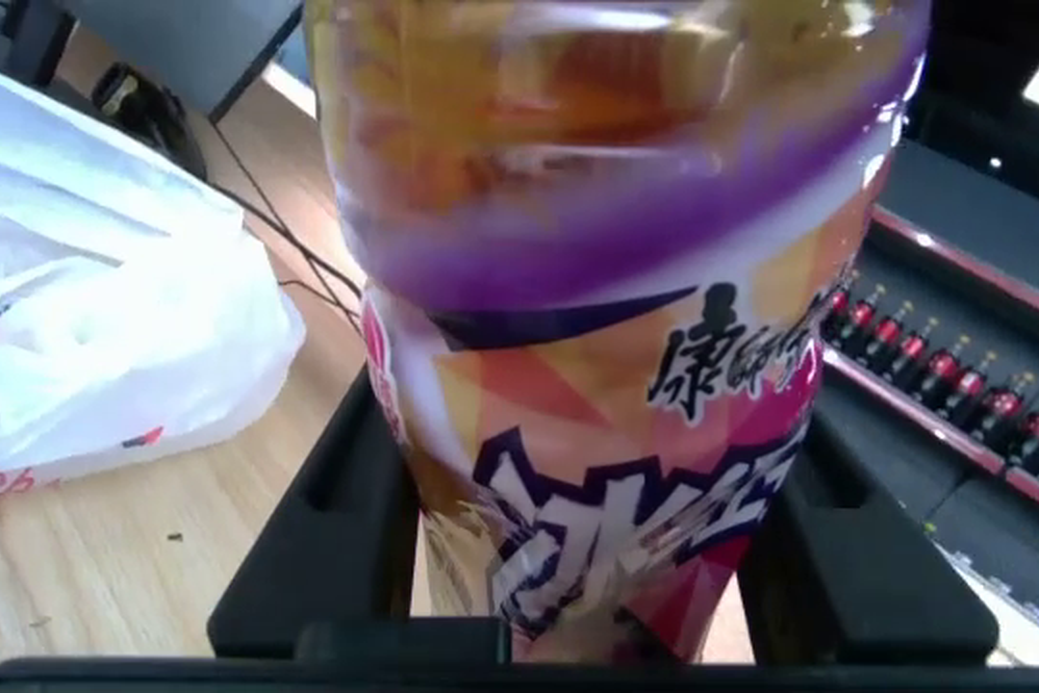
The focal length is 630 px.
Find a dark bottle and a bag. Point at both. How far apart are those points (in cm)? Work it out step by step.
Dark bottle: at (937, 376), depth ≈ 167.8 cm
Bag: at (104, 326), depth ≈ 30.6 cm
Gap across the image ≈ 132.6 cm
Depth gap = 167.8 - 30.6 = 137.2 cm
Straight-line distance = √(gap across the image² + depth gap²) = √(132.6² + 137.2²) = 190.8 cm
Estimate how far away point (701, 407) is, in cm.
6.8
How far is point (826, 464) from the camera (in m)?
0.09
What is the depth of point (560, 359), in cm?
6.4
